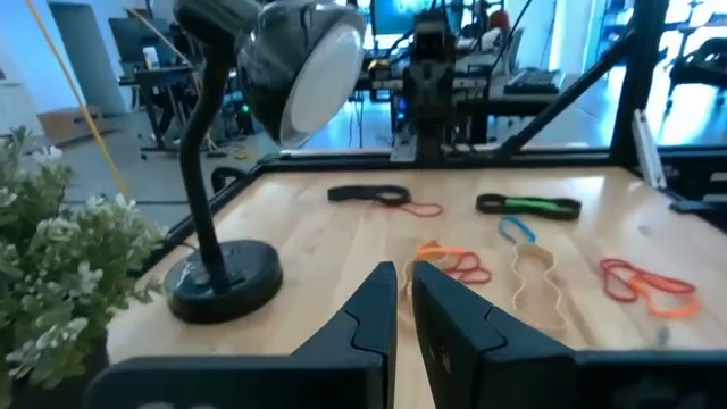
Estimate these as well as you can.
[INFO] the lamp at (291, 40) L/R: Left.
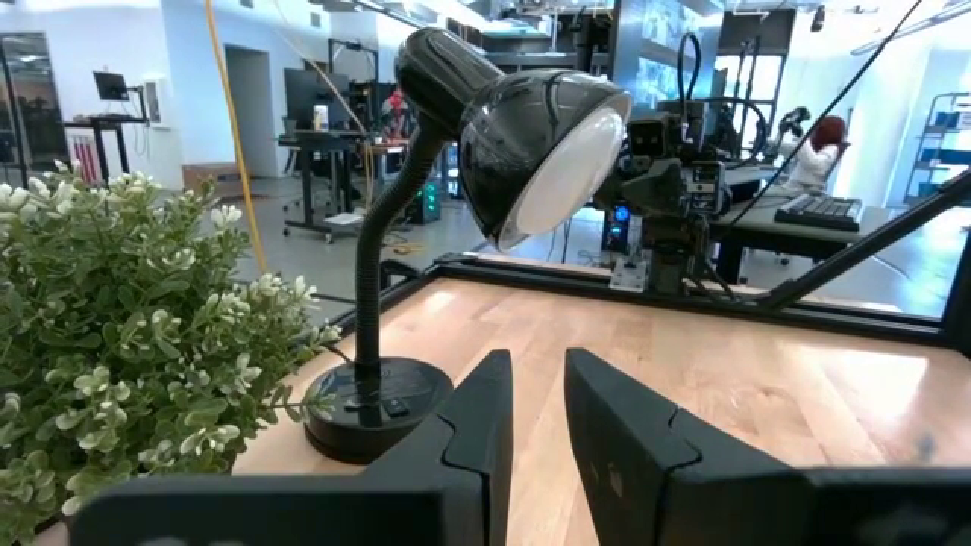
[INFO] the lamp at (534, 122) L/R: Right.
